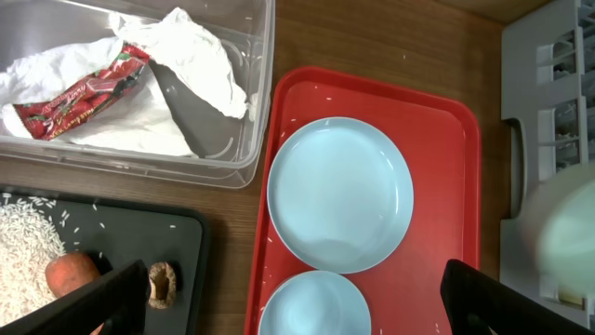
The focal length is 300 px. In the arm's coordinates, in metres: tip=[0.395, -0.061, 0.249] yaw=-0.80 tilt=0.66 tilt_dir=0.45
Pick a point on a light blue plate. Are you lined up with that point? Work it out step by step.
Light blue plate: at (339, 190)
Where the gripper would land if it went straight down: (242, 233)
Error right in the picture ≈ 0.117 m
Error up in the picture ≈ 0.053 m
Picture right, in the arm's axes = (cos(yaw), sin(yaw)) = (cos(-0.80), sin(-0.80)) = (0.697, -0.717)
Picture up, in the arm's axes = (-sin(yaw), cos(yaw)) = (0.717, 0.697)
Move = error right · picture right + error up · picture up = 0.117 · (0.697, -0.717) + 0.053 · (0.717, 0.697) = (0.120, -0.047) m
Goal = tip + move = (0.395, -0.061) + (0.120, -0.047) = (0.515, -0.108) m
Distance to move = √(0.120² + (-0.047)²) = 0.129 m
Lined up (within 0.02 m)? 0.129 ≥ 0.02, so no
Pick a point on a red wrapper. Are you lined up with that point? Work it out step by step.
Red wrapper: at (52, 116)
Where the gripper would land if it went straight down: (242, 233)
Error right in the picture ≈ -0.183 m
Error up in the picture ≈ 0.109 m
Picture right, in the arm's axes = (cos(yaw), sin(yaw)) = (cos(-0.80), sin(-0.80)) = (0.697, -0.717)
Picture up, in the arm's axes = (-sin(yaw), cos(yaw)) = (0.717, 0.697)
Move = error right · picture right + error up · picture up = -0.183 · (0.697, -0.717) + 0.109 · (0.717, 0.697) = (-0.049, 0.207) m
Goal = tip + move = (0.395, -0.061) + (-0.049, 0.207) = (0.346, 0.146) m
Distance to move = √((-0.049)² + 0.207²) = 0.213 m
Lined up (within 0.02 m)? 0.213 ≥ 0.02, so no
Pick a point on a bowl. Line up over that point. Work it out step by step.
Bowl: at (317, 305)
Where the gripper would land if it went straight down: (242, 233)
Error right in the picture ≈ 0.085 m
Error up in the picture ≈ -0.080 m
Picture right, in the arm's axes = (cos(yaw), sin(yaw)) = (cos(-0.80), sin(-0.80)) = (0.697, -0.717)
Picture up, in the arm's axes = (-sin(yaw), cos(yaw)) = (0.717, 0.697)
Move = error right · picture right + error up · picture up = 0.085 · (0.697, -0.717) + (-0.080) · (0.717, 0.697) = (0.002, -0.117) m
Goal = tip + move = (0.395, -0.061) + (0.002, -0.117) = (0.397, -0.178) m
Distance to move = √(0.002² + (-0.117)²) = 0.117 m
Lined up already (within 0.02 m)? 0.117 ≥ 0.02, so no
